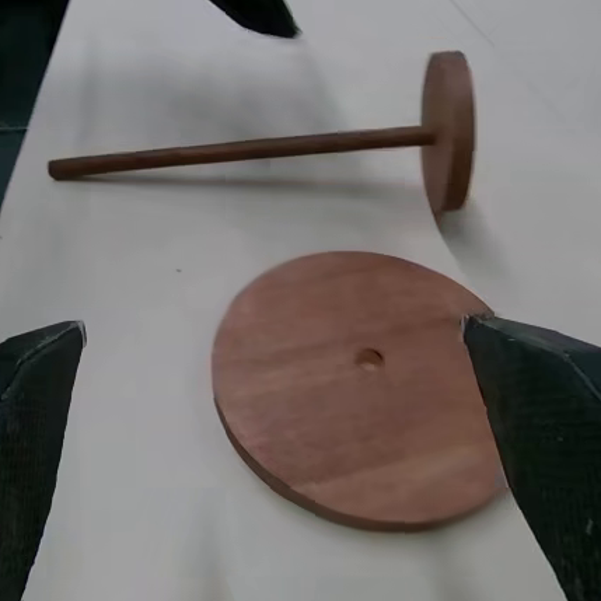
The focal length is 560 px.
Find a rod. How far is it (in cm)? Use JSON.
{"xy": [398, 137], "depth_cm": 30.7}
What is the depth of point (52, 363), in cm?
8.5
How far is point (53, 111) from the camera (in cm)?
40.5
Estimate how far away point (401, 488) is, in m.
0.203
